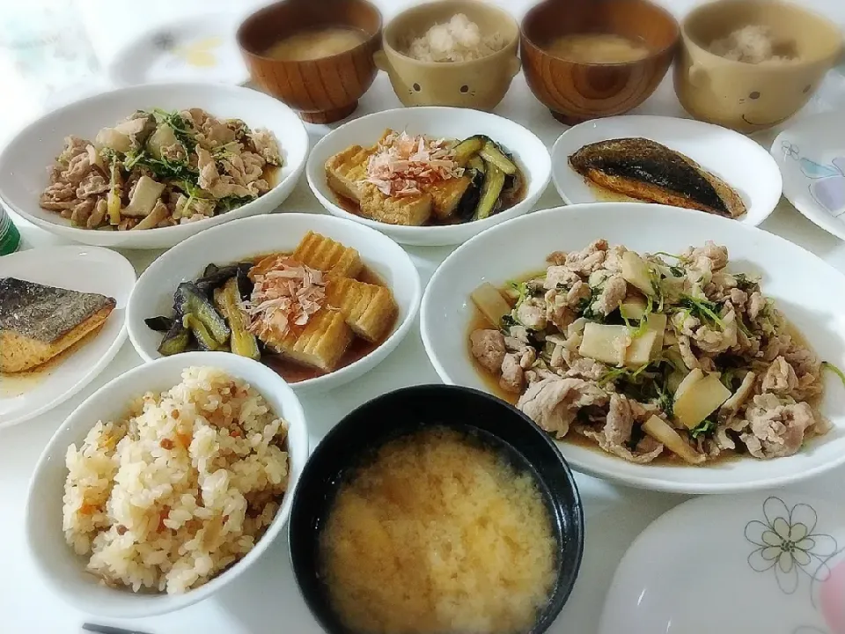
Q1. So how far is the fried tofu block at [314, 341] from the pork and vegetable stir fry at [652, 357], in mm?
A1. 181

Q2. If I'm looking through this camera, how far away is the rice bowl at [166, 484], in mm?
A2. 395

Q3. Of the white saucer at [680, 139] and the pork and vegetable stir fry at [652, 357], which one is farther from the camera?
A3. white saucer

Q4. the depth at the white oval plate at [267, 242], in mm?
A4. 559

